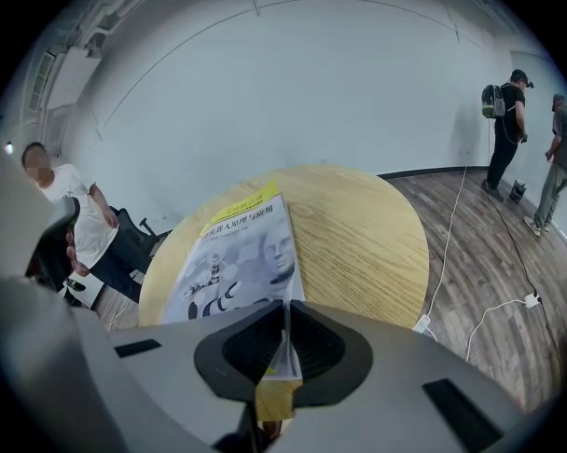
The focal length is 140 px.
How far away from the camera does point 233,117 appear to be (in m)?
1.169

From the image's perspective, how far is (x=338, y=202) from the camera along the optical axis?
26.0 cm

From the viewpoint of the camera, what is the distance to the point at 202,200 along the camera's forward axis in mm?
1790

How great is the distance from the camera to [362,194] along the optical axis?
26.0 cm

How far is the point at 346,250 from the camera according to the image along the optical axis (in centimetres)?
17.5

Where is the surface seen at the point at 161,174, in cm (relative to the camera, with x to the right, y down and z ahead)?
(-162.3, -70.5, 149.6)

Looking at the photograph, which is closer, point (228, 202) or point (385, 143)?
point (228, 202)

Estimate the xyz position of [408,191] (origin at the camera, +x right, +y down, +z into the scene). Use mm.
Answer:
(1450, -421, 1289)

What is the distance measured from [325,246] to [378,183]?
0.713 ft

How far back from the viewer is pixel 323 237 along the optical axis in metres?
0.205

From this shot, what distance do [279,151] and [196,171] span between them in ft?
3.374

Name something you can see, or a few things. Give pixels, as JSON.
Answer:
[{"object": "book", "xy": [236, 257]}]

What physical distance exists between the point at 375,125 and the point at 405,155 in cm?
57.2

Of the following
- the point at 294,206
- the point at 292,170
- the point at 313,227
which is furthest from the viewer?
the point at 292,170

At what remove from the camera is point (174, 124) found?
1.139 metres

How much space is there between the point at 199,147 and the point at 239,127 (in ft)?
1.709

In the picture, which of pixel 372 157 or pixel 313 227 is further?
pixel 372 157

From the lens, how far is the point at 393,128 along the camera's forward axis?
112.3 cm
